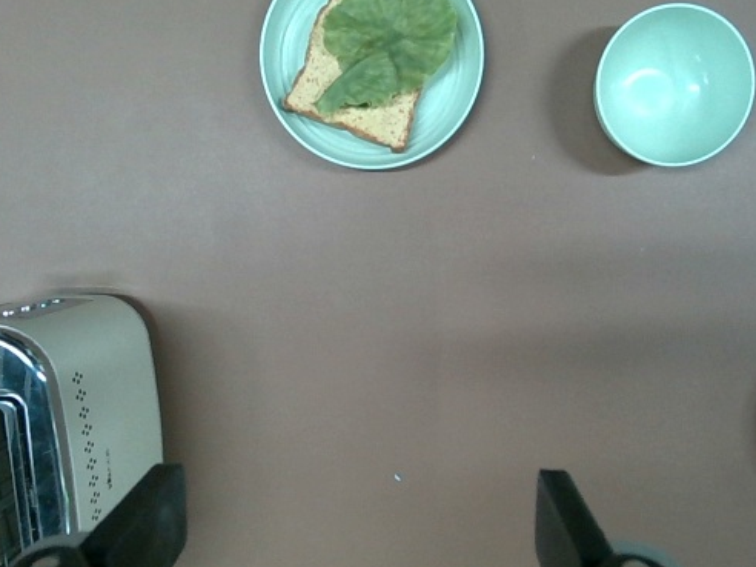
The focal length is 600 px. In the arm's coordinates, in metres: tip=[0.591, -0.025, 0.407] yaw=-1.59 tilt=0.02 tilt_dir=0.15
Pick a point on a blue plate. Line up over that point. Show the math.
Blue plate: at (447, 100)
Spot straight below the gripper: (391, 314)
Error right in the picture ≈ 0.055 m
Error up in the picture ≈ 0.197 m
Picture right, in the arm's axes = (cos(yaw), sin(yaw)) = (cos(-1.59), sin(-1.59)) = (-0.019, -1.000)
Picture up, in the arm's axes = (-sin(yaw), cos(yaw)) = (1.000, -0.019)
Move = error right × picture right + error up × picture up = 0.055 × (-0.019, -1.000) + 0.197 × (1.000, -0.019) = (0.196, -0.059) m
New position = tip + move = (0.591, -0.025) + (0.196, -0.059) = (0.787, -0.084) m
Distance to move = √(0.196² + (-0.059)²) = 0.205 m
Lined up already (within 0.02 m)? 0.205 ≥ 0.02, so no
